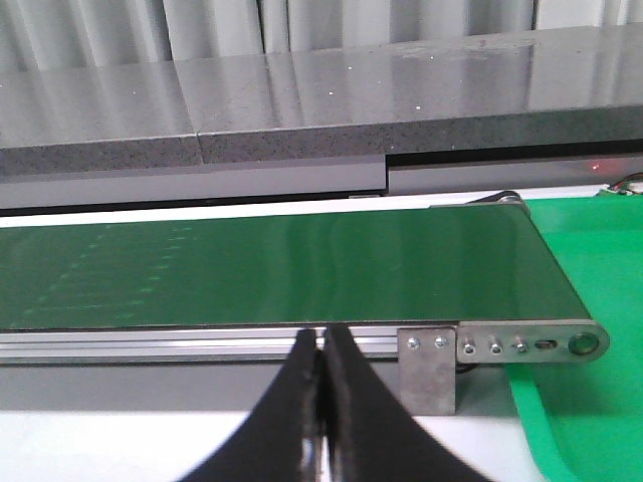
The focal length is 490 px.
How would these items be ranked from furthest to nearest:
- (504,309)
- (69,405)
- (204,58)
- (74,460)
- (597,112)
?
1. (204,58)
2. (597,112)
3. (69,405)
4. (74,460)
5. (504,309)

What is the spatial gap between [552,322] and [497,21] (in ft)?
3.298

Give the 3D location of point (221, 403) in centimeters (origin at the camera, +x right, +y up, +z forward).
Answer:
(-6.7, -12.0, 34.4)

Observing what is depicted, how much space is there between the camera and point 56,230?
44.9 cm

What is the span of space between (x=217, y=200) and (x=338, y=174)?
161 mm

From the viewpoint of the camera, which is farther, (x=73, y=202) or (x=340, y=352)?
(x=73, y=202)

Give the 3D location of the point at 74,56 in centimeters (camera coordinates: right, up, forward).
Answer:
(-60.3, 42.8, 123.7)

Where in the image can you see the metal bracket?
[427,367]

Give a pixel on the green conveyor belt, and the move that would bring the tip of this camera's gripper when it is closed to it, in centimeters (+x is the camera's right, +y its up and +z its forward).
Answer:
[281,271], offset (-2.9, 0.2, 23.7)

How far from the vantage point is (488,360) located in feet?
0.945

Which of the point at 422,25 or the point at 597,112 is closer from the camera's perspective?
the point at 597,112

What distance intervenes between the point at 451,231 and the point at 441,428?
144 millimetres

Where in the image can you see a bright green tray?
(593, 301)

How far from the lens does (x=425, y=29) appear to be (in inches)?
44.73

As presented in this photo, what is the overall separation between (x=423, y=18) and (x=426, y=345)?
39.80 inches

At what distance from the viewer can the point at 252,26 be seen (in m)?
1.132

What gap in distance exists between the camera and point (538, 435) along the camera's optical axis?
10.46 inches

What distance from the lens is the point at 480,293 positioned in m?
0.309

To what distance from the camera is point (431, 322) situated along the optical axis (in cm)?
29.0

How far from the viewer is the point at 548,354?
284mm
